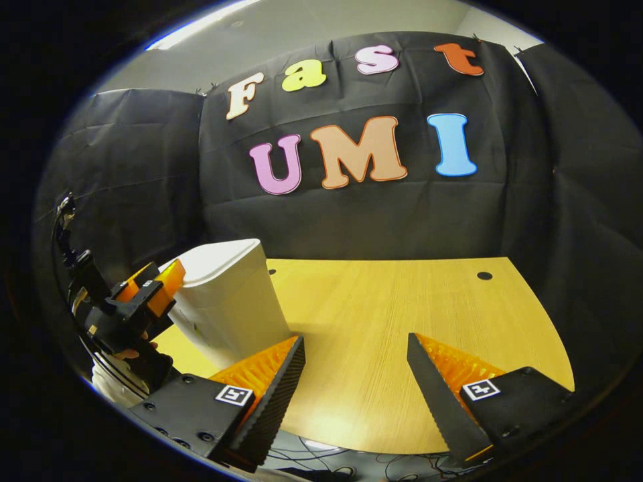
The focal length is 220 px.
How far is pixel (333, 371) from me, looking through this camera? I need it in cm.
~35.0 centimetres
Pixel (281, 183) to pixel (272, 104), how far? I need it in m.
~0.452 metres
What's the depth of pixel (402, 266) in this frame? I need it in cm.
~74.8 centimetres
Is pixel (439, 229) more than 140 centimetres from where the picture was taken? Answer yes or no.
No
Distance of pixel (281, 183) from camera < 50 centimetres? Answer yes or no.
No
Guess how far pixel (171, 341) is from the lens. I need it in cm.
~49.6 centimetres
